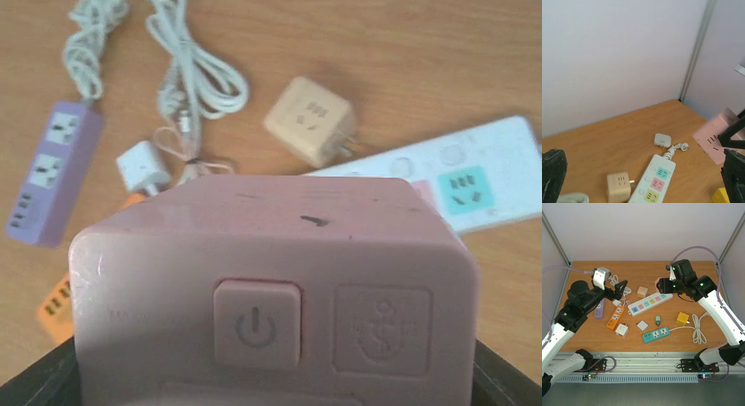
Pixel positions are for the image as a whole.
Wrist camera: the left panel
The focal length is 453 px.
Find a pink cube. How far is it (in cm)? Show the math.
Pixel: (275, 300)
Edges: (73, 318), (474, 318)
Apparent span = 474 - 73 = 401 px
True span ~ 6.0 cm
Depth = focal length * true span / apparent span = 453 * 6.0 / 401 = 6.8 cm
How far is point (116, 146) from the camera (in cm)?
50.0
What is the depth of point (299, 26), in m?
0.469
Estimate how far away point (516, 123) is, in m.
0.351
